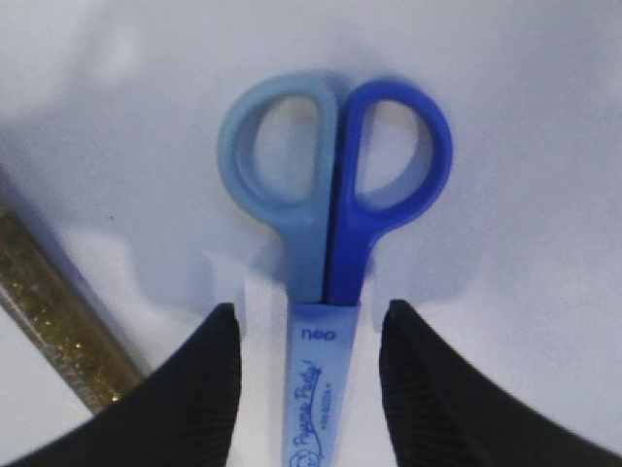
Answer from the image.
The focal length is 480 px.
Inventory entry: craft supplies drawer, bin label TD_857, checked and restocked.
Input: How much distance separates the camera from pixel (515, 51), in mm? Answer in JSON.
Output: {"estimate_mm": 103}
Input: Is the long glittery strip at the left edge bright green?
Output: No, it's brown.
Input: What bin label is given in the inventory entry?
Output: TD_857
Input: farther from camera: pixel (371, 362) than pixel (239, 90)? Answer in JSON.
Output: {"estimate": true}
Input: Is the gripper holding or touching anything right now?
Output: Nothing, as far as can be seen.
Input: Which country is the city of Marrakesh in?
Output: Marrakesh is in Morocco.
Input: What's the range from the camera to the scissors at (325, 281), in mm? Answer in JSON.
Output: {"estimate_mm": 117}
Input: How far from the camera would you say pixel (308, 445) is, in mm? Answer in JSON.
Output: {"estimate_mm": 134}
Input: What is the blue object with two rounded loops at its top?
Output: It is a small pair of scissors with a cover over the blades.
